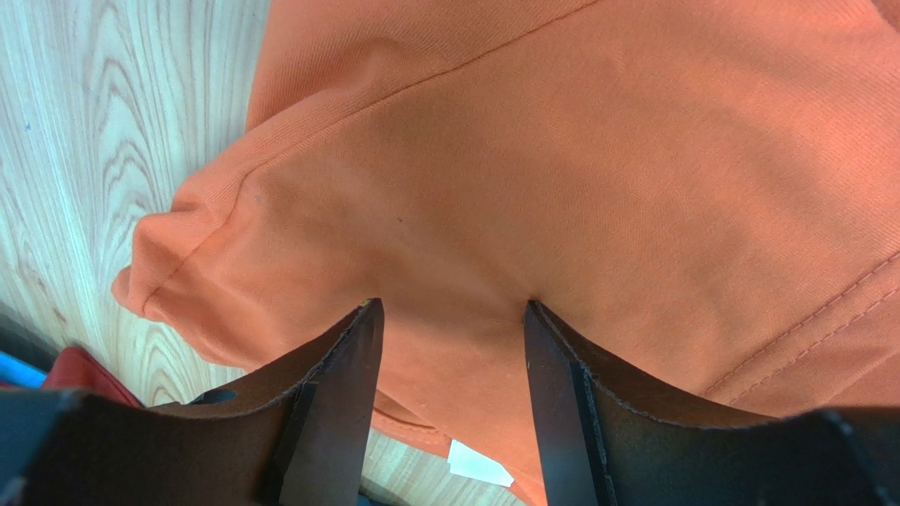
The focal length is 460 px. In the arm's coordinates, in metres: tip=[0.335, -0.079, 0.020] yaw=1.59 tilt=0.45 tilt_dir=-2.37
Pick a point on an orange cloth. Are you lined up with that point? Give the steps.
Orange cloth: at (616, 159)
Where the gripper would land: (458, 307)
Error right in the picture ≈ 0.041 m
Error up in the picture ≈ 0.056 m
Picture right, in the arm's axes = (cos(yaw), sin(yaw)) = (cos(1.59), sin(1.59)) = (-0.019, 1.000)
Picture up, in the arm's axes = (-sin(yaw), cos(yaw)) = (-1.000, -0.019)
Move = error right * picture right + error up * picture up = 0.041 * (-0.019, 1.000) + 0.056 * (-1.000, -0.019) = (-0.057, 0.040) m
New position = tip + move = (0.335, -0.079) + (-0.057, 0.040) = (0.278, -0.039) m
Distance to move = sqrt((-0.057)^2 + 0.040^2) = 0.070 m
Lined up (within 0.02 m)? 0.070 >= 0.02, so no
